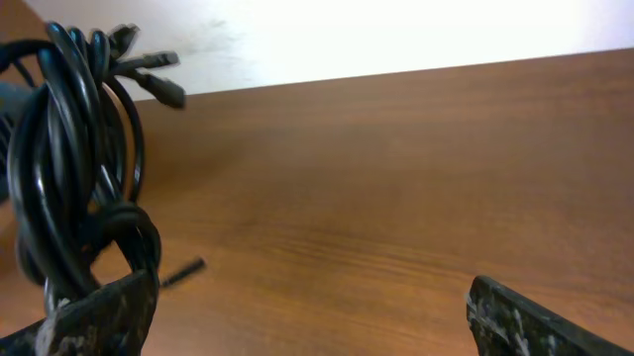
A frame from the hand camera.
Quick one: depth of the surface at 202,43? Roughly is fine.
Maybe 30 inches.
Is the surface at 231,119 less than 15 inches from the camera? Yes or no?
no
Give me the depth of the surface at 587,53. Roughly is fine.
Roughly 20 inches from the viewpoint.
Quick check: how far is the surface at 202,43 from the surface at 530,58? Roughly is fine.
Just about 27 inches.
